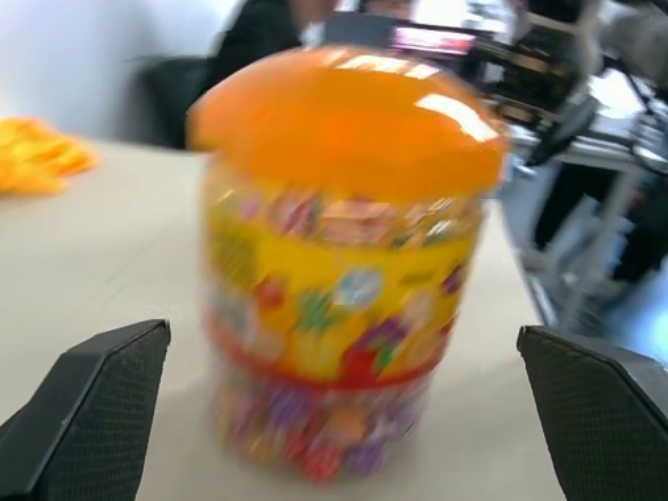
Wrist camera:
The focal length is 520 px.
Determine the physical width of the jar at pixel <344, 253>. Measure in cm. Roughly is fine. Around 12 centimetres, I'd say.
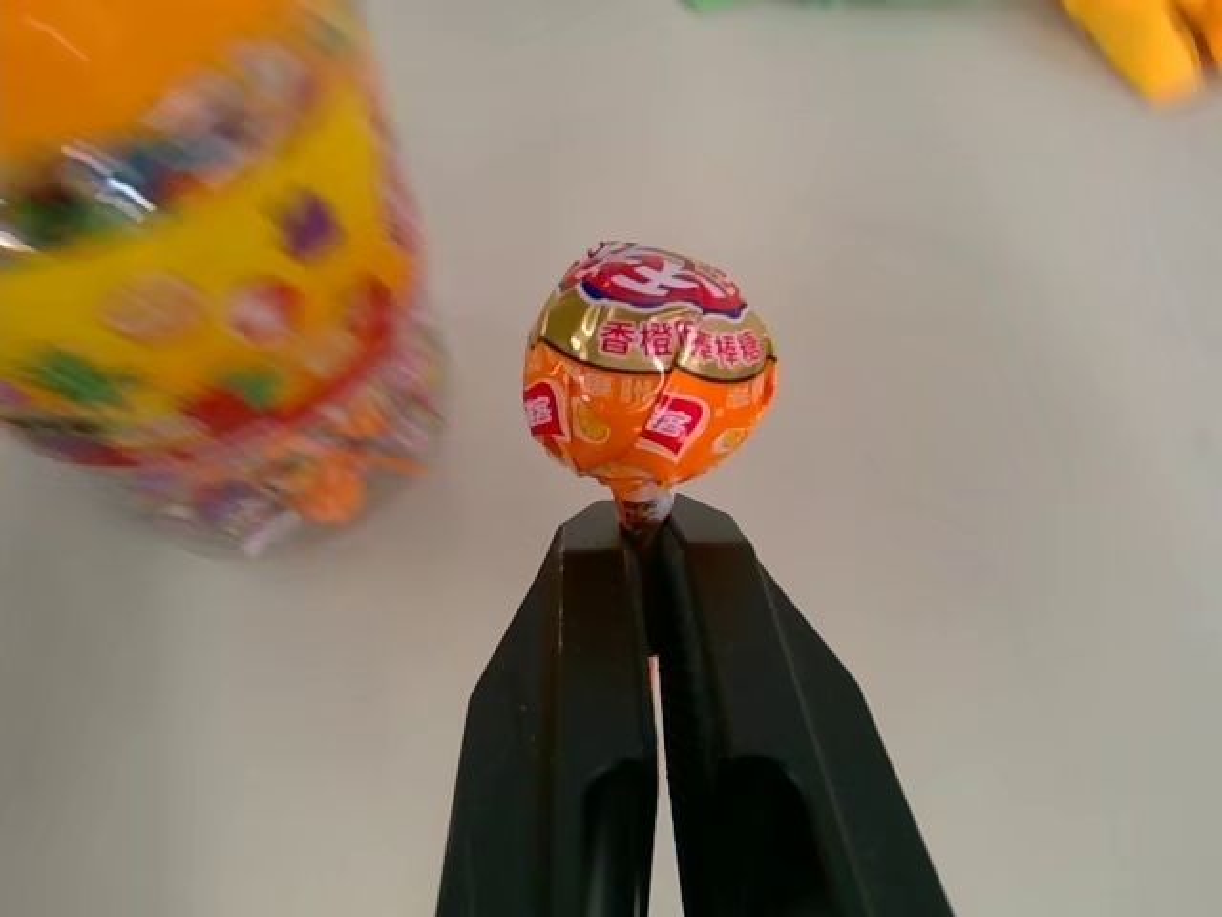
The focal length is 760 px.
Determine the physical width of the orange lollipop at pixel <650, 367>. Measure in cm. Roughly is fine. Around 3 centimetres, I'd say.
